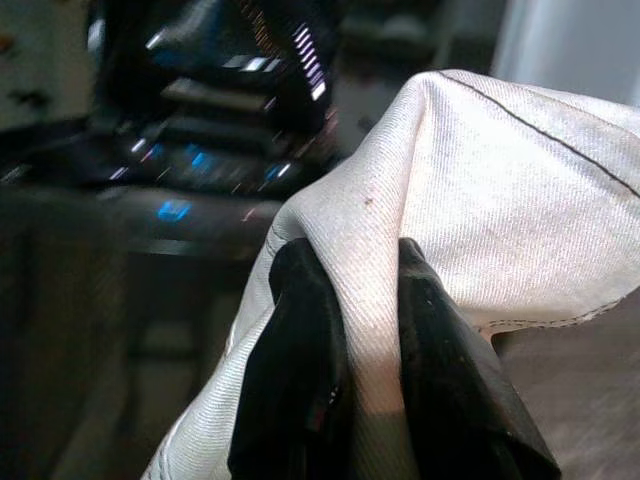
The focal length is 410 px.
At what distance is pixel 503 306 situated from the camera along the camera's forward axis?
0.11 meters

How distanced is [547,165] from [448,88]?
32mm

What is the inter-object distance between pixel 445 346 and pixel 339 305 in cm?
1.8

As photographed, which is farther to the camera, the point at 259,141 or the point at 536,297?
the point at 259,141

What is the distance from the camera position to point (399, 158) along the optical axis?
0.297 ft

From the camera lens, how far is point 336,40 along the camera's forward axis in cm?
84.3

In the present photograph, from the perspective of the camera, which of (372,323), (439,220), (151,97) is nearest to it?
(372,323)

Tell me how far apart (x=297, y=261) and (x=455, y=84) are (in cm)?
6.8

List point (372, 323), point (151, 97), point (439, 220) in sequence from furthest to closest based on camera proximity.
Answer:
point (151, 97) > point (439, 220) > point (372, 323)

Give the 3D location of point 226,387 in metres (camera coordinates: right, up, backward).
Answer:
(-0.023, -0.038, -0.100)

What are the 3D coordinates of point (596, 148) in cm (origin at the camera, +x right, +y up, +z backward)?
(6.9, 2.1, -10.0)

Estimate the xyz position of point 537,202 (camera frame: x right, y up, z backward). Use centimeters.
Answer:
(5.5, 0.8, -10.2)

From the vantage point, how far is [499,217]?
10.2 cm

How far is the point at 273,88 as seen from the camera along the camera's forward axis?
0.84 m

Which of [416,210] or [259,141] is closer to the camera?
[416,210]

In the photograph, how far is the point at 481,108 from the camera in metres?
0.11

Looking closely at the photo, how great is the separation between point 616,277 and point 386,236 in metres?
0.08

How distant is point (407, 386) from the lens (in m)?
0.06

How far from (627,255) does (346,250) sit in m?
0.08

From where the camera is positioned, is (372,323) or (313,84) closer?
(372,323)

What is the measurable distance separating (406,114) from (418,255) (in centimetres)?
4.2

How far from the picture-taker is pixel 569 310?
0.11 m

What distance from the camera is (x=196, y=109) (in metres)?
0.82
